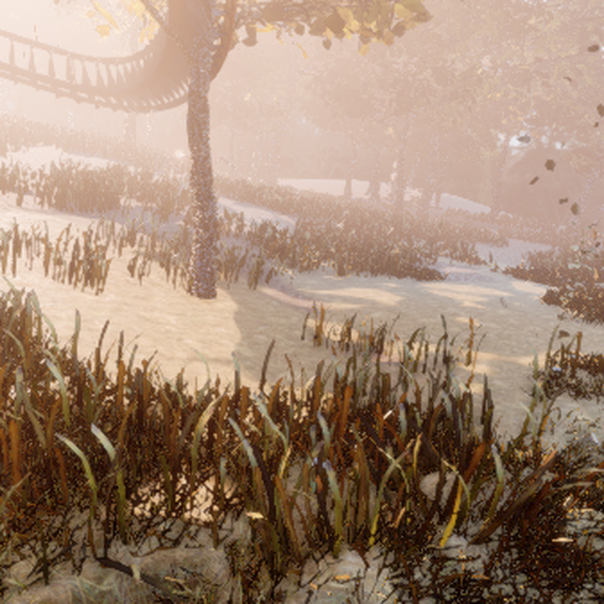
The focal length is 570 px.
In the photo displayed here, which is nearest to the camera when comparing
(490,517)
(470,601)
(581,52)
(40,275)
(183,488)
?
(470,601)

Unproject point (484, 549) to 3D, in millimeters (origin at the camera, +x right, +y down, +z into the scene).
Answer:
(1895, 2575, 5643)

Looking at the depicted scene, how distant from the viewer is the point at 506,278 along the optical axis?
1162 inches

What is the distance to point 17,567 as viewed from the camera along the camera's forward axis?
5031 millimetres

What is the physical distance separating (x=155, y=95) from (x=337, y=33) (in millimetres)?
10557

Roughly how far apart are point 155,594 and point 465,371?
374 inches

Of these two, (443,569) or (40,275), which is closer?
(443,569)

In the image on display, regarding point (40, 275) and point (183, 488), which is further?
point (40, 275)

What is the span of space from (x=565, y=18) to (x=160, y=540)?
8454 cm

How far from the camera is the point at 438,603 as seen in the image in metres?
4.82

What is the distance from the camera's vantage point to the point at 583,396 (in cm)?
1103

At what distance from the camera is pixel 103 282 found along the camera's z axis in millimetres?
14133

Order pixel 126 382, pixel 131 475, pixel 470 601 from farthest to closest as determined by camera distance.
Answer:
pixel 126 382, pixel 131 475, pixel 470 601

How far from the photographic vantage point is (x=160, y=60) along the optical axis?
19.9 m

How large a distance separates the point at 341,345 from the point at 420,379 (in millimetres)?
2804

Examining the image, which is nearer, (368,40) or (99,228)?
(99,228)

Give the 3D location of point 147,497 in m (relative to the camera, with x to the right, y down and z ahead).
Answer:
(-1.69, 2.16, 6.03)

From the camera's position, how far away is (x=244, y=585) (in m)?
4.46

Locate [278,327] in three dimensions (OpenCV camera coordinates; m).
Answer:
(-0.62, 0.75, 15.17)

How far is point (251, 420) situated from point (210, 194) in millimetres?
9236

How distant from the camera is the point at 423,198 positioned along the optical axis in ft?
223

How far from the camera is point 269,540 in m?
5.32

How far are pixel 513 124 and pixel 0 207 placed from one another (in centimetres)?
7293
